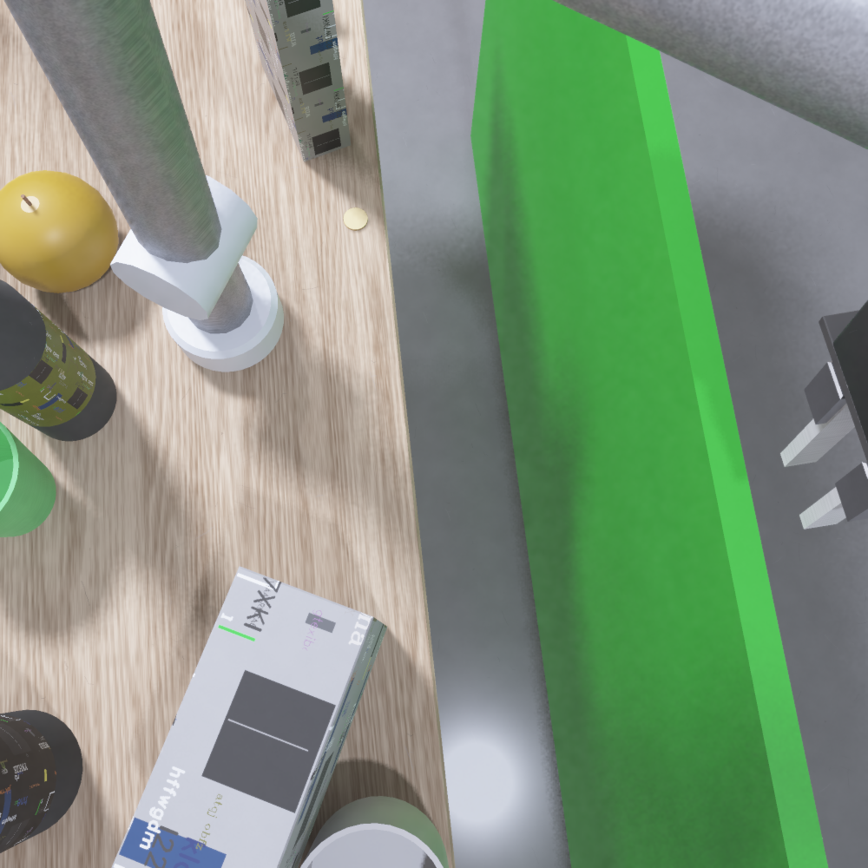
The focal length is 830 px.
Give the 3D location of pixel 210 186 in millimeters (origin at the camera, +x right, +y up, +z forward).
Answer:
(-124, 138, 461)

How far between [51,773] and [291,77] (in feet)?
1.475

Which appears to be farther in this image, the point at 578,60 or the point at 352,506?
the point at 578,60

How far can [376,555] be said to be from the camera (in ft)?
1.833

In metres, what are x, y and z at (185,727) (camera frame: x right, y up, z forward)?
(-0.103, -0.122, 0.345)

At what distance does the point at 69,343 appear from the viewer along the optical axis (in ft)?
1.670

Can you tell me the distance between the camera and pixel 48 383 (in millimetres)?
486

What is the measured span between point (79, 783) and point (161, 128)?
401 mm

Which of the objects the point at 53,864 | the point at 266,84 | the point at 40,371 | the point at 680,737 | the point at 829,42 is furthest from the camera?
the point at 266,84

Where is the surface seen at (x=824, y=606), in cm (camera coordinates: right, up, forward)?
(56.5, -24.9, 120.1)

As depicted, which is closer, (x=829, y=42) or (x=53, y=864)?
(x=829, y=42)

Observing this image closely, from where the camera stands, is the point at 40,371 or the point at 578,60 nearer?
the point at 40,371

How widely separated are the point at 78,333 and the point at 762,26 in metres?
0.531

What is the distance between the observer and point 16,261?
1.777ft

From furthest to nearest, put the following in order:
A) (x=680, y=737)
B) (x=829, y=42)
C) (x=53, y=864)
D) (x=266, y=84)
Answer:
1. (x=266, y=84)
2. (x=680, y=737)
3. (x=53, y=864)
4. (x=829, y=42)

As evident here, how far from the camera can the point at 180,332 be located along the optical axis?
0.558 m

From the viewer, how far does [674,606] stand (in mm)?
565

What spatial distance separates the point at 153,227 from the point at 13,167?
0.963 feet

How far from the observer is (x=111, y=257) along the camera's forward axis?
0.576 meters

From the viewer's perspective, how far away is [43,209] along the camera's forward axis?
53.4 cm

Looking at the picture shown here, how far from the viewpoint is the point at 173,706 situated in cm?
53.2

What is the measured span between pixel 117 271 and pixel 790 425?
1.079m

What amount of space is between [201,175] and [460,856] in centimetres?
99.8
